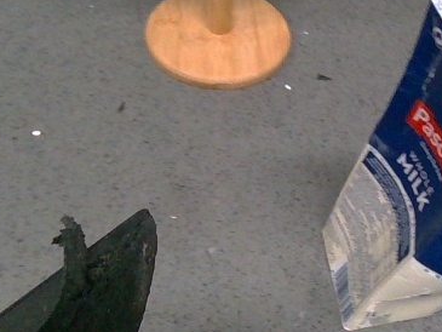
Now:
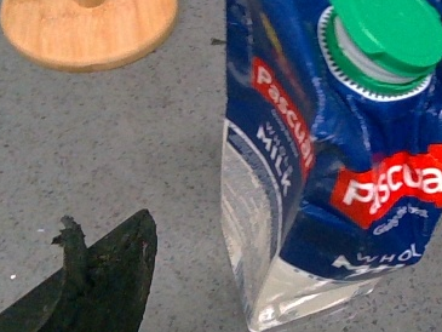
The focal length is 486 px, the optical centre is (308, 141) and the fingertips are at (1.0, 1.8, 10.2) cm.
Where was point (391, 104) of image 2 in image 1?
out of view
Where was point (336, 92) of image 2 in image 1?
out of view
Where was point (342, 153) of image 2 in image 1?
out of view
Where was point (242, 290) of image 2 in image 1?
[344, 291]
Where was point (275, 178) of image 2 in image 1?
[409, 196]
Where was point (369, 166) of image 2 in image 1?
out of view
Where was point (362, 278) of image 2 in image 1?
out of view
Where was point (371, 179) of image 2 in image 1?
out of view
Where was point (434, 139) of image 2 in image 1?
out of view
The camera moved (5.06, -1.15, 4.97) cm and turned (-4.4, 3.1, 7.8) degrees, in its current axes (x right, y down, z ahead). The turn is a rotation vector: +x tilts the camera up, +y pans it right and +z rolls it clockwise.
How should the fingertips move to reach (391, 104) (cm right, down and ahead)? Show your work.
Same point in image 1: out of view, so can't triangulate
Estimated depth ≈ 12.3 cm
Right of the camera = (x - centre x) * depth / focal length = (391 - 308) * 12.3 / 486 = 2.1 cm
Down from the camera = (y - centre y) * depth / focal length = (104 - 141) * 12.3 / 486 = -0.9 cm
From the fingertips = (right, down, depth) - fingertips = (2.1, -0.9, 12.3) - (1.0, 1.8, 10.2) = (1.1, -2.7, 2.1) cm
If I closed now, would that point be between the fingertips? no
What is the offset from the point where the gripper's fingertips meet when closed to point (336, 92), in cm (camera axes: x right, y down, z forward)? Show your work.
Same point in image 1: out of view, so can't triangulate
Estimated depth ≈ 11.8 cm
Right of the camera = (x - centre x) * depth / focal length = (336 - 308) * 11.8 / 486 = 0.7 cm
Down from the camera = (y - centre y) * depth / focal length = (92 - 141) * 11.8 / 486 = -1.2 cm
From the fingertips = (right, down, depth) - fingertips = (0.7, -1.2, 11.8) - (1.0, 1.8, 10.2) = (-0.3, -3.0, 1.6) cm
If I closed now, would that point be between the fingertips? no
